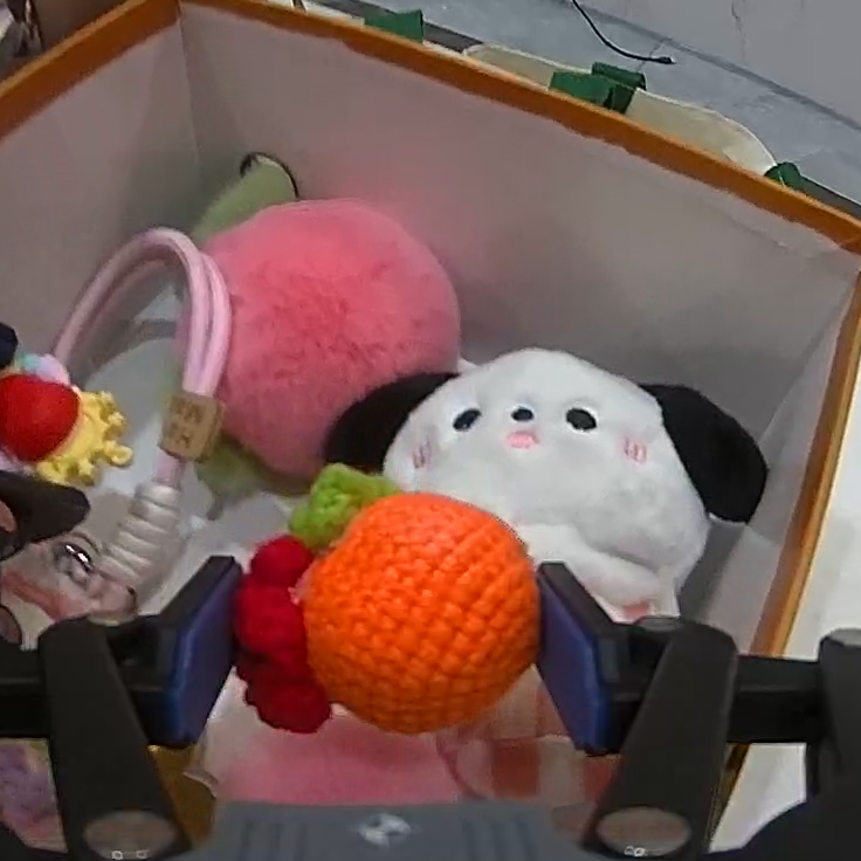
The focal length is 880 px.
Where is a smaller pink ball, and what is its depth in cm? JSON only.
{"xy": [342, 301], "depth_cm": 23.6}
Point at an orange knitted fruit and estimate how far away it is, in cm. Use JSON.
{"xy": [419, 607], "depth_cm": 11.8}
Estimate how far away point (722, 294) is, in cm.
21.9
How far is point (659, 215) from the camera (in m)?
0.21
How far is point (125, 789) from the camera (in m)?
0.06
